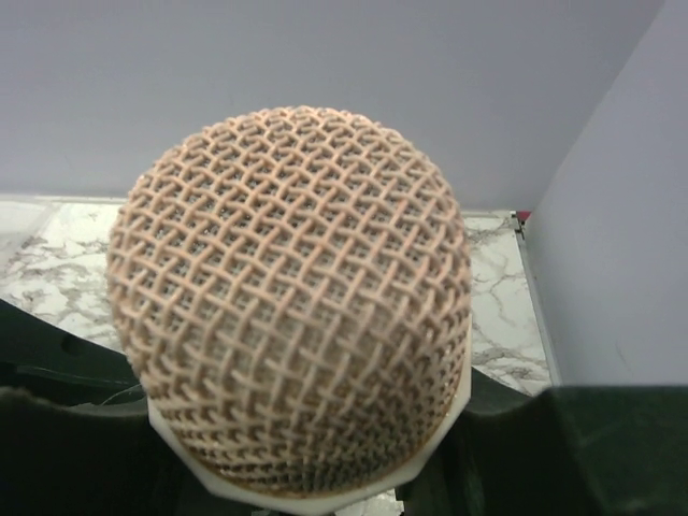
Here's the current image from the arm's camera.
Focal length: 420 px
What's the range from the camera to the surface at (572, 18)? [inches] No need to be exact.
16
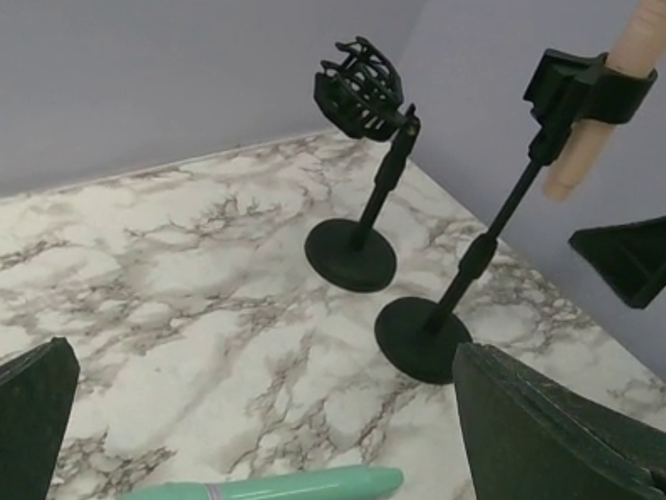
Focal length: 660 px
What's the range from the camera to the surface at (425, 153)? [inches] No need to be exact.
40
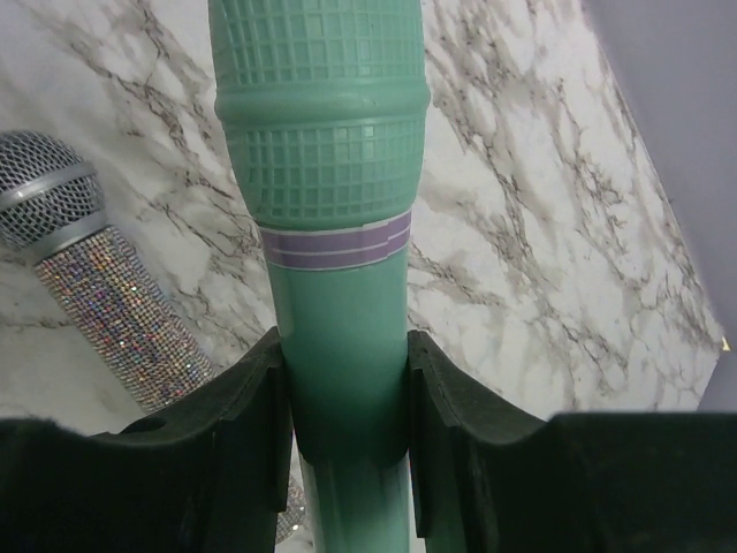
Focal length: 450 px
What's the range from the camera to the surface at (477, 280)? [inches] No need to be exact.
14
